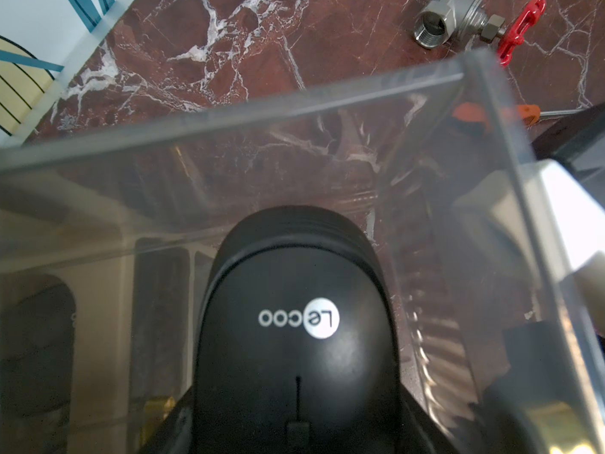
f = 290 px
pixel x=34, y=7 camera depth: 28 centimeters.
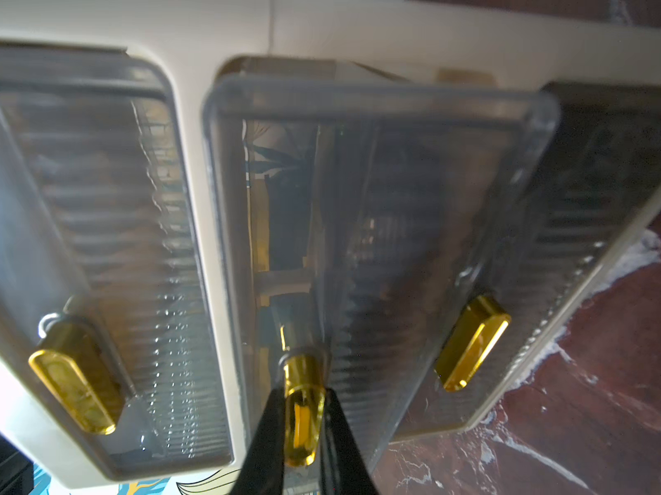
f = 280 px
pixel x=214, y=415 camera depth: 12 centimeters.
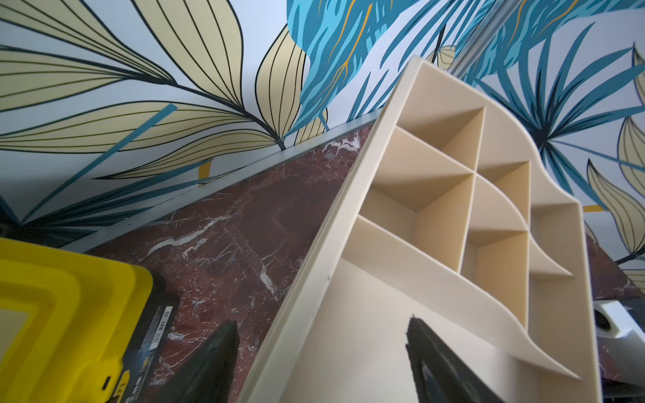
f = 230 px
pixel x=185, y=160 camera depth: 33 centimeters.
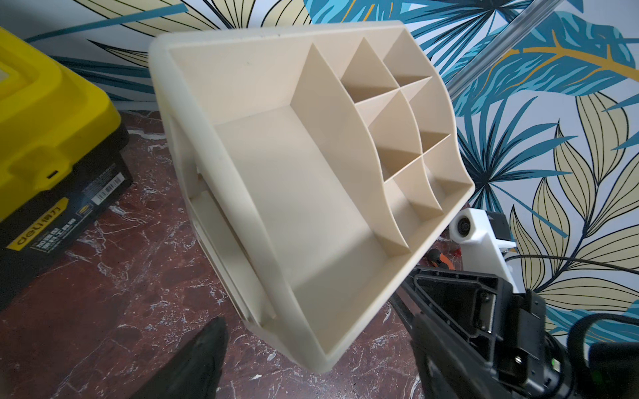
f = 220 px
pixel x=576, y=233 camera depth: 50 centimeters.
